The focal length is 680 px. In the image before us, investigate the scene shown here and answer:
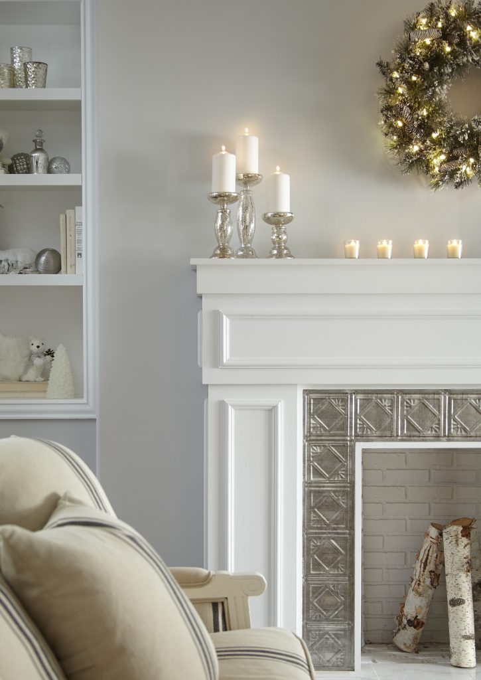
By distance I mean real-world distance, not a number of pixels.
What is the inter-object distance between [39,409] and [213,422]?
0.71 m

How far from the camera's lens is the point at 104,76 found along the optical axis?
2498mm

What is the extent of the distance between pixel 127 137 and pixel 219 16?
0.55 m

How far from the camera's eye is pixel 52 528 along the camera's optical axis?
104 cm

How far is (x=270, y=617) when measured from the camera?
7.29 feet

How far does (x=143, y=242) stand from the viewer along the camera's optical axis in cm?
250

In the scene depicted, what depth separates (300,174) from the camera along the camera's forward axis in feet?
8.20

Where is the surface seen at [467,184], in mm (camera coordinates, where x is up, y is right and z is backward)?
(562, 819, -2461)

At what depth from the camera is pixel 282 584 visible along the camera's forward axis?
7.30ft

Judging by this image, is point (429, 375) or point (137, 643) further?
point (429, 375)

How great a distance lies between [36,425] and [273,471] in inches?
36.4

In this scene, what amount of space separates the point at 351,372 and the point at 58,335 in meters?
1.19

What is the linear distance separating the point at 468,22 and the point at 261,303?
1.22m

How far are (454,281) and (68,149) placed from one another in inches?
61.7

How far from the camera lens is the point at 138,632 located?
90 cm

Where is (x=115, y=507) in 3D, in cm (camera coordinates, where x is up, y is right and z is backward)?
(-61, -46, -249)

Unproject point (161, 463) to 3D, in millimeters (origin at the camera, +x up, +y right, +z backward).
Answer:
(-454, -290, -2502)

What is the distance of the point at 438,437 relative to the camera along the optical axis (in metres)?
2.27

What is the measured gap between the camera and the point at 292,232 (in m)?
2.51

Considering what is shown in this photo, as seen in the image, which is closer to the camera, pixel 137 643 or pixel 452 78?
pixel 137 643

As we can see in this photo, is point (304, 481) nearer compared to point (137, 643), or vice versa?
point (137, 643)
